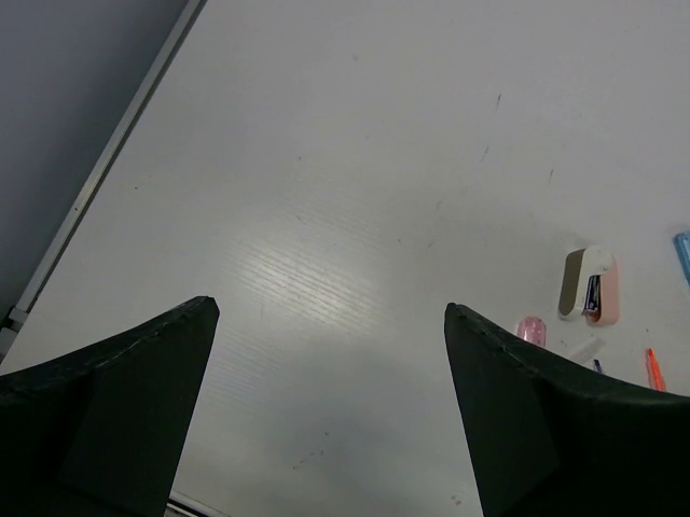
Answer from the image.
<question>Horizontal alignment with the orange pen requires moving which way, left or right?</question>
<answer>right</answer>
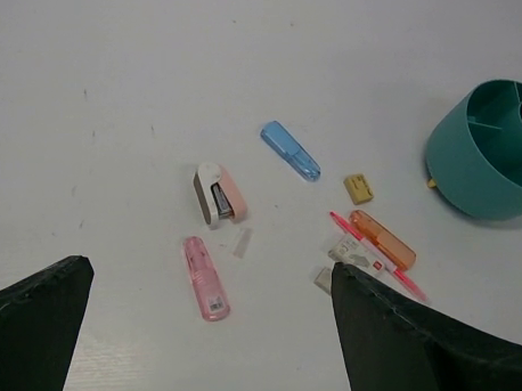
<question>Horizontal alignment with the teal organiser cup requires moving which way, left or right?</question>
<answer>right</answer>
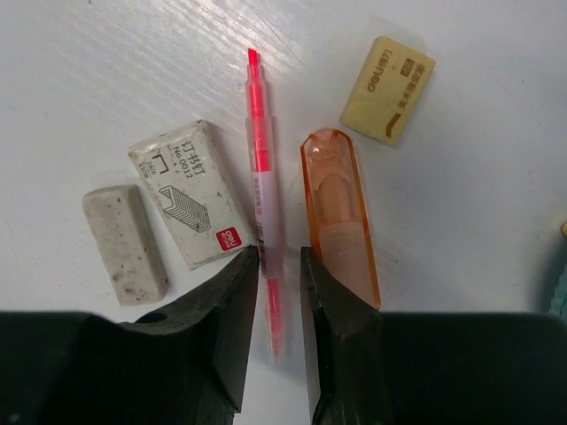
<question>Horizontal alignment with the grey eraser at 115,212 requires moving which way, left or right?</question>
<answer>left</answer>
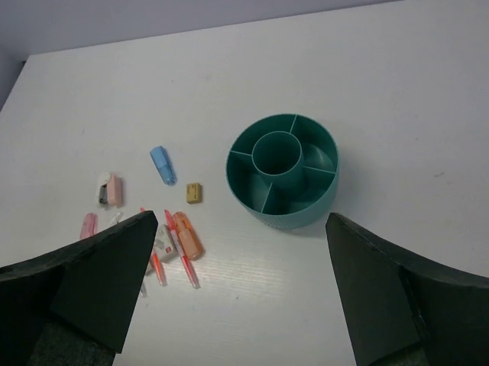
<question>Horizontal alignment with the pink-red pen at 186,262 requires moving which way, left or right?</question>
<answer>left</answer>
